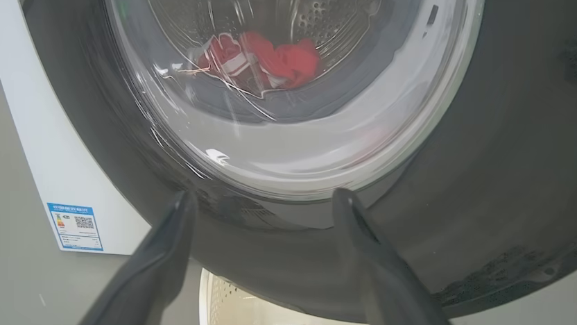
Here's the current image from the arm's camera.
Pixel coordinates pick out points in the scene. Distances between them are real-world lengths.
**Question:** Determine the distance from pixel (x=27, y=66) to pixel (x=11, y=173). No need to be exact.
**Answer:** around 48cm

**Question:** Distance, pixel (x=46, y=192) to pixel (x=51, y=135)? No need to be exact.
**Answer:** around 11cm

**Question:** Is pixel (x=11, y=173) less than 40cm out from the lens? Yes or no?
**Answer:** no

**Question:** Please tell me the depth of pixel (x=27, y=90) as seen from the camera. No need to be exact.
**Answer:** around 38cm

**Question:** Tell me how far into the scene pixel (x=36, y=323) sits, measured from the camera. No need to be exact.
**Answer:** around 49cm

